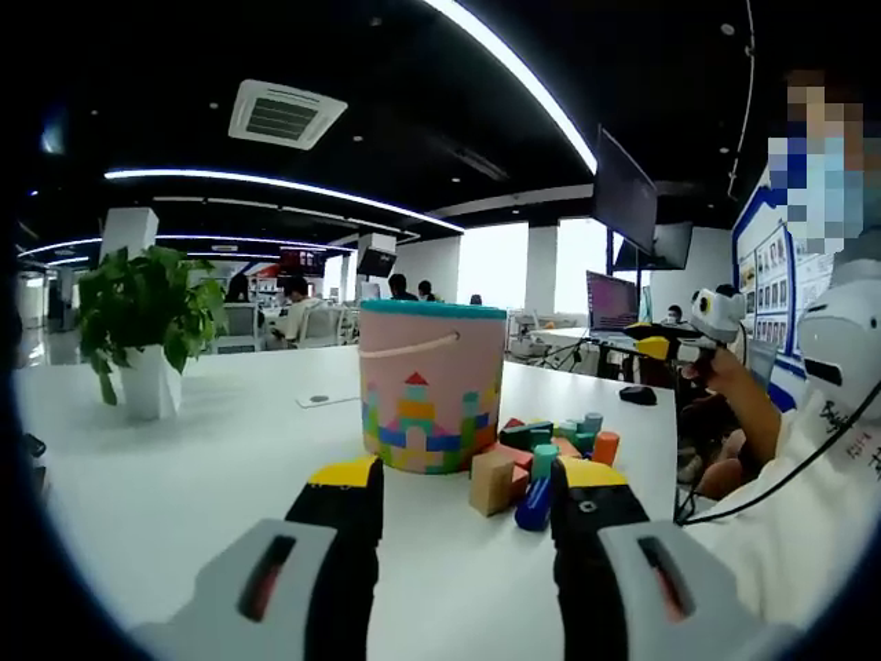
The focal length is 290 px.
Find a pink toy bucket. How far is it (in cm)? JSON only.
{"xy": [432, 389], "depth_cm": 31.0}
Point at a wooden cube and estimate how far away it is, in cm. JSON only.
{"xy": [492, 484], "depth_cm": 24.3}
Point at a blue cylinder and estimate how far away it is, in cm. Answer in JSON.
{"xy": [534, 503], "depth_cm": 23.0}
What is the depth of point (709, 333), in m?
0.304
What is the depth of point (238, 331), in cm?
203.9
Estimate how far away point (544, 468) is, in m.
0.292
